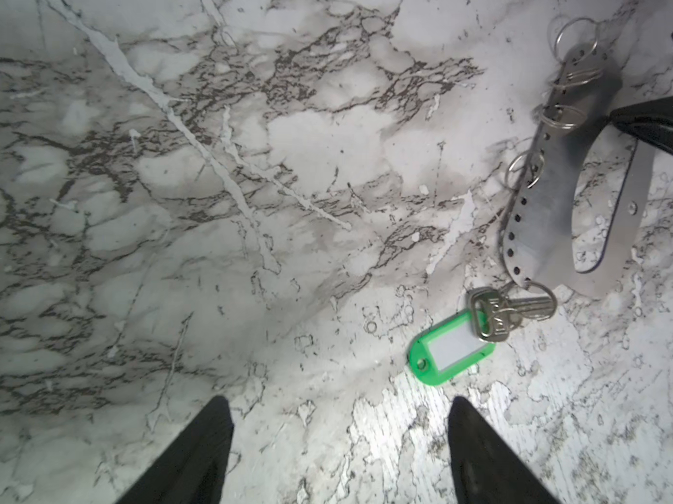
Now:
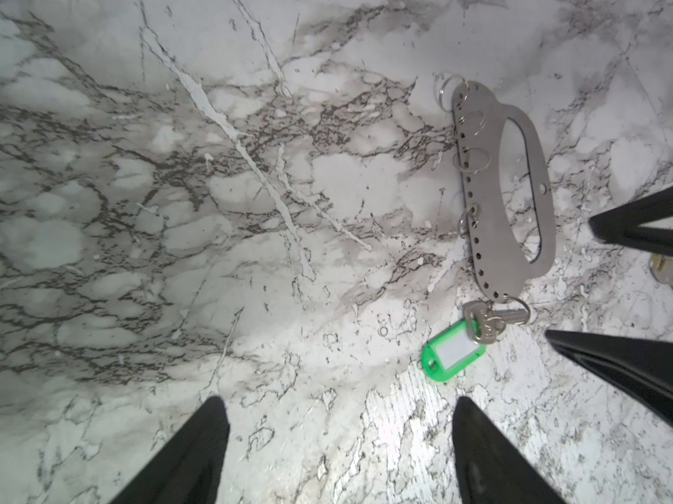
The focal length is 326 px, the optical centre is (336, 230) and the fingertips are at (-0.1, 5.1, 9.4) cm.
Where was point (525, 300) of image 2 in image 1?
[550, 285]
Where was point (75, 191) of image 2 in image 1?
out of view
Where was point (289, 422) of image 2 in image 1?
[259, 443]
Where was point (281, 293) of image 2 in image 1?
[238, 292]
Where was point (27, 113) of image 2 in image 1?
out of view
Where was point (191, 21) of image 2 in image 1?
out of view
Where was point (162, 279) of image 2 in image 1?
[90, 288]
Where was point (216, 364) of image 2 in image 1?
[163, 382]
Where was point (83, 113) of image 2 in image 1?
out of view
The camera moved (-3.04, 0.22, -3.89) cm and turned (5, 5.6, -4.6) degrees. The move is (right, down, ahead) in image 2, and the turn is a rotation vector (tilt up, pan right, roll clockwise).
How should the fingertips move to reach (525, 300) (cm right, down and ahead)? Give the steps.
In image 1: (550, 285)
Lens distortion: small, but non-square pixels can throw off triangulation
Depth ≈ 22.9 cm
Right of the camera ≈ 13.3 cm
Down from the camera ≈ 4.6 cm
Offset = (right, down, depth) - fingertips = (13.3, 4.6, 22.9) - (-0.1, 5.1, 9.4) = (13.4, -0.5, 13.5) cm
Would the fingertips close on that exact spot? no
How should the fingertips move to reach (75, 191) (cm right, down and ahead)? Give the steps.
In image 1: out of view, so can't triangulate
Depth ≈ 15.5 cm
Right of the camera = (x - centre x) * depth / focal length = (75 - 336) * 15.5 / 326 = -12.4 cm
Down from the camera = (y - centre y) * depth / focal length = (191 - 230) * 15.5 / 326 = -1.9 cm
Offset = (right, down, depth) - fingertips = (-12.4, -1.9, 15.5) - (-0.1, 5.1, 9.4) = (-12.3, -7.0, 6.1) cm
Would the fingertips close on that exact spot? no
